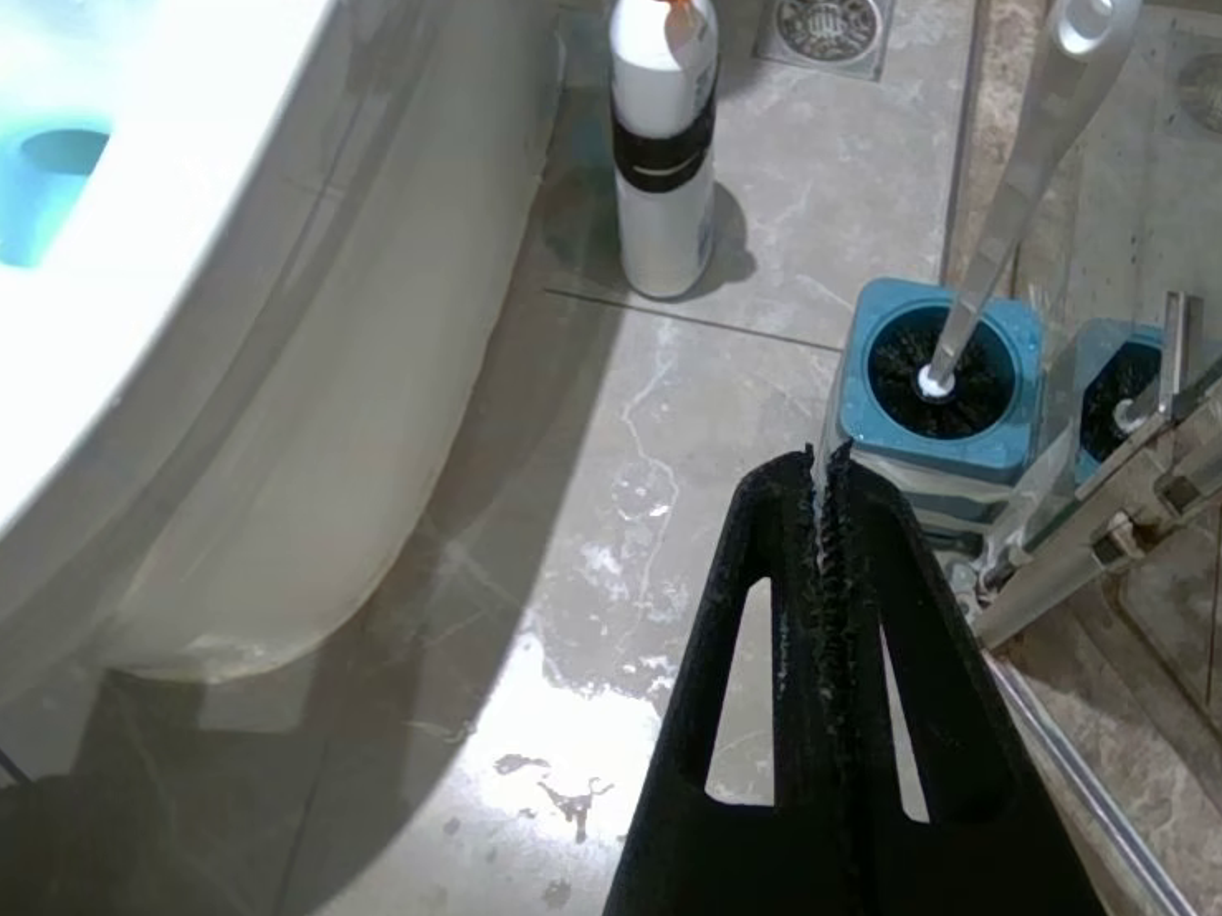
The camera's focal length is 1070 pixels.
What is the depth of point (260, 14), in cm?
33.3
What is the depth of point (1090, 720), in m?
0.642
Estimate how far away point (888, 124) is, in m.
0.816
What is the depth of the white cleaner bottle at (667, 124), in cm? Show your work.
Physical size ~ 5.8 cm
Endpoints: (612, 124), (715, 124)
Size in the image = 715 - 612 = 103 px
Distance from the camera = focal length * physical size / size in the image = 1070 * 5.8 / 103 = 60.3 cm
